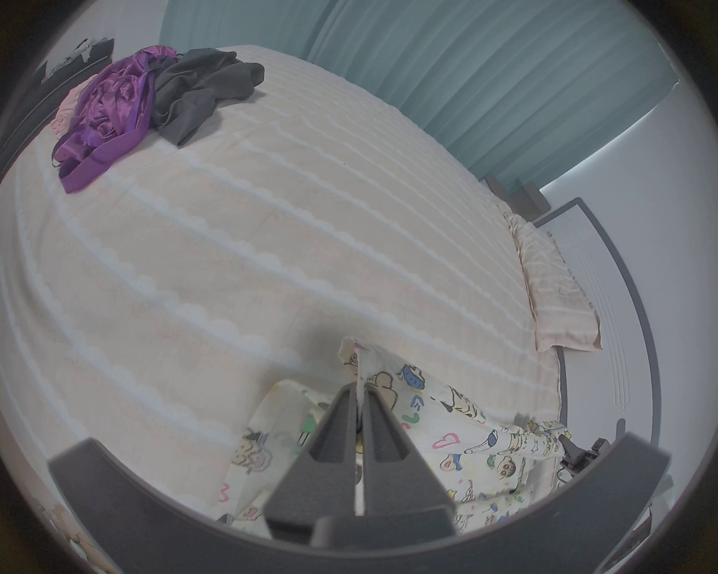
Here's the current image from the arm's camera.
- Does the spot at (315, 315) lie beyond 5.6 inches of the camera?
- Yes.
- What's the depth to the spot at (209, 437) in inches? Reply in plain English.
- Maybe 3.9 inches.
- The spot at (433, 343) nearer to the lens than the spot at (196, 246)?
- No.
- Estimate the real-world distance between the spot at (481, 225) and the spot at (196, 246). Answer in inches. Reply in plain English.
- I get 27.2 inches.
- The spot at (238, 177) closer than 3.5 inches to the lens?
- No.
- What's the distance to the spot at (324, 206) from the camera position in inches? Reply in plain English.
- Looks like 9.5 inches.
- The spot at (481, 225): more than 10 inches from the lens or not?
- Yes.
